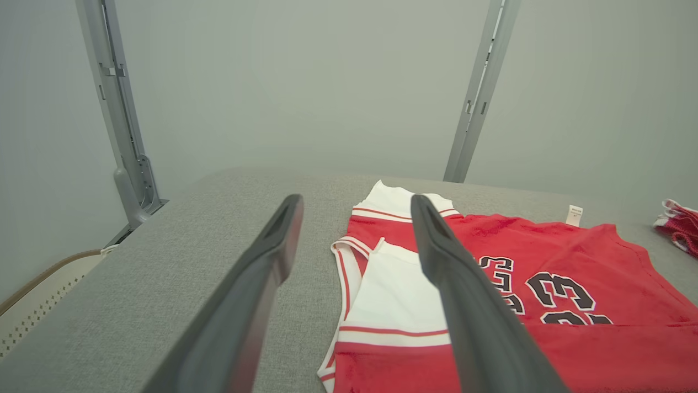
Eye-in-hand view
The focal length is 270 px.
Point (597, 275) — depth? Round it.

32 cm

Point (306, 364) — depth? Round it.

22 cm

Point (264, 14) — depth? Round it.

67 cm

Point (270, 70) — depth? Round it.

73 cm

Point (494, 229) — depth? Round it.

38 cm

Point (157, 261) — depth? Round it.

30 cm

